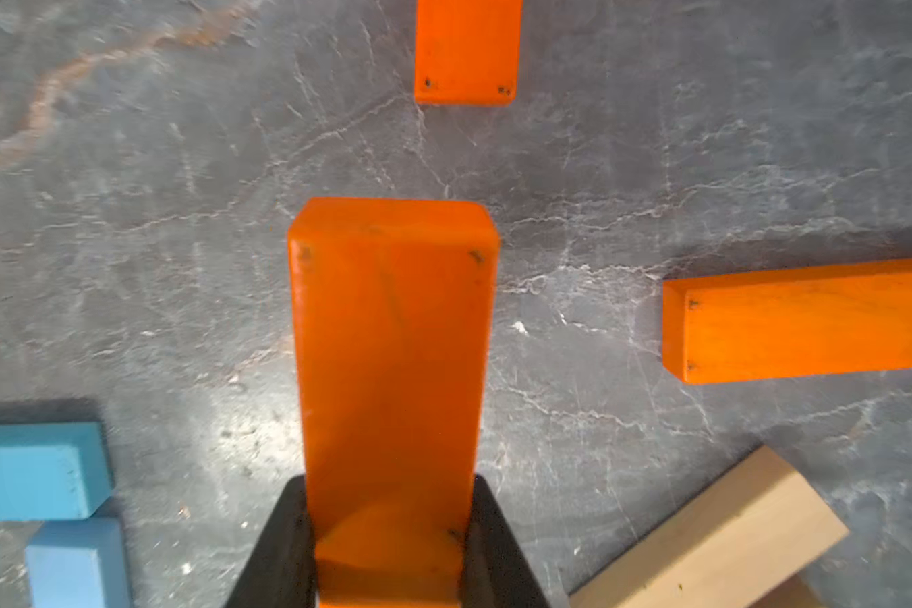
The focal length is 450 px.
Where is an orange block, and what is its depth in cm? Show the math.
Location: (388, 347)
Edges: (301, 422), (479, 426)
Size in pixels = sqrt((479 - 301)**2 + (426 - 422)**2) = 178 px
True size ~ 2.9 cm
Distance = focal length * true size / size in pixels = 450 * 2.9 / 178 = 7.3 cm
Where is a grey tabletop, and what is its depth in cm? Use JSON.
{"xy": [34, 285], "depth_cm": 16.4}
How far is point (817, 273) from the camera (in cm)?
14.0
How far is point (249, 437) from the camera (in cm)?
17.0
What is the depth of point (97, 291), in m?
0.163
